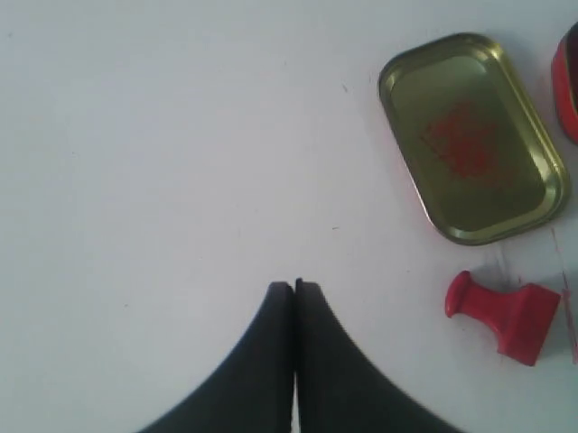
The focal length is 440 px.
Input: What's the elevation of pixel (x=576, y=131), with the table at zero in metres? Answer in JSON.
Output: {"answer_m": 0.016}
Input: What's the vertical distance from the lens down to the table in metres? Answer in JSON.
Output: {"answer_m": 0.288}
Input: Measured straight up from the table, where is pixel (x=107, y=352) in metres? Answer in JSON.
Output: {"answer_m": 0.000}
